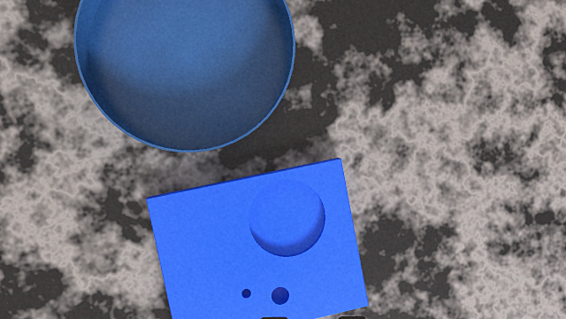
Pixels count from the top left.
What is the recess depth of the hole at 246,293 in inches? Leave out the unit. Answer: 0.2
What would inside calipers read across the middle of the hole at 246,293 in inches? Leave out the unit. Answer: 0.2
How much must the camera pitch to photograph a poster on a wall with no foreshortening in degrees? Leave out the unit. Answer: 83
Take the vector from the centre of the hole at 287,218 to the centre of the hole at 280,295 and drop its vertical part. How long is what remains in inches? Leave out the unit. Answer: 1.7
